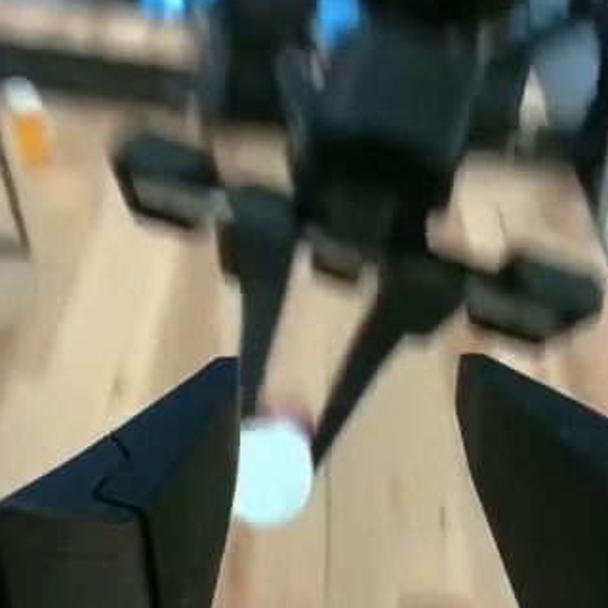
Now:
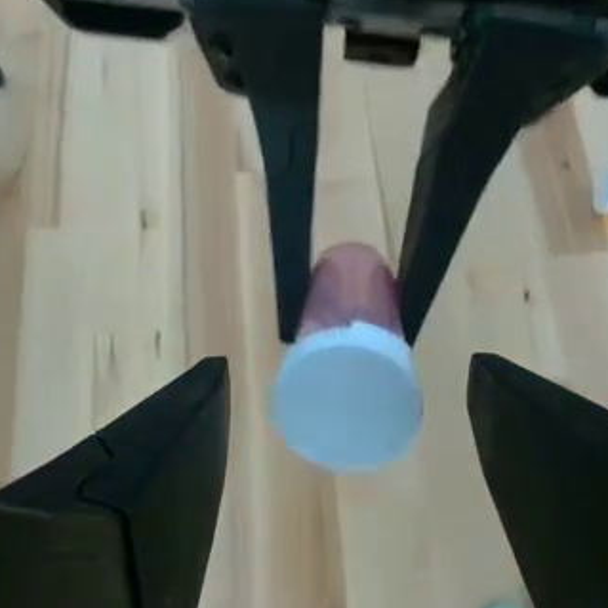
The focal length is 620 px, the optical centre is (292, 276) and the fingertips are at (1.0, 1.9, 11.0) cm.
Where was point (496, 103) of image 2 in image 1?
[404, 312]
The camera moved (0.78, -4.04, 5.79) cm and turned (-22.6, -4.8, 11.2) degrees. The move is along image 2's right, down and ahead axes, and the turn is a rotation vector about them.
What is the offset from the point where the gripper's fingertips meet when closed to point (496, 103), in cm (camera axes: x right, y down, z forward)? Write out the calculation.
In image 1: (404, 312)
Lens distortion: small
With the camera's turn undone = (404, 312) rotated by (22.6, 4.8, -11.2) degrees = (448, 28)
Parallax in y = 28 - 103 = -75 px
Pixels from centre = 28 - 276 = -248 px
Depth = (focal length * move down - pixels from centre * move ahead) / parallax = (620 * (-4.04) - (-248) * 5.79) / (-75) = (-2504.8 - (-1435.92)) / (-75) = -1068.88 / (-75) = 14.3 cm
Right of the camera = (x - centre x) * depth / focal length = (496 - 292) * 14.3 / 620 = 4.7 cm
Down from the camera = (y - centre y) * depth / focal length = (103 - 276) * 14.3 / 620 = -4.0 cm
From the fingertips = (right, down, depth) - fingertips = (4.7, -4.0, 14.3) - (1.0, 1.9, 11.0) = (3.7, -5.9, 3.3) cm
Between the fingers? no
